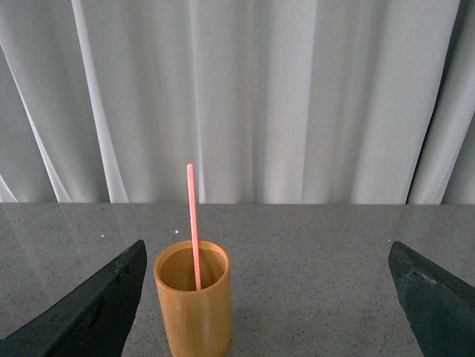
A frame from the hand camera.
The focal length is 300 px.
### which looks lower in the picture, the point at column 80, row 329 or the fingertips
the point at column 80, row 329

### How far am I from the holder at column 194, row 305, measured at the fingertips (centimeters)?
21.9

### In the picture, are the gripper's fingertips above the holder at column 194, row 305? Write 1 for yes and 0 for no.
1

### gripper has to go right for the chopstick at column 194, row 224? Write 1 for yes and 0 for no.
0

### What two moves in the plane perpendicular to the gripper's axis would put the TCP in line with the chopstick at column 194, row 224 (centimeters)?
5.9 to the left; 14.4 down

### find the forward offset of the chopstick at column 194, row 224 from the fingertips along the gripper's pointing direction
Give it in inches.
7.7

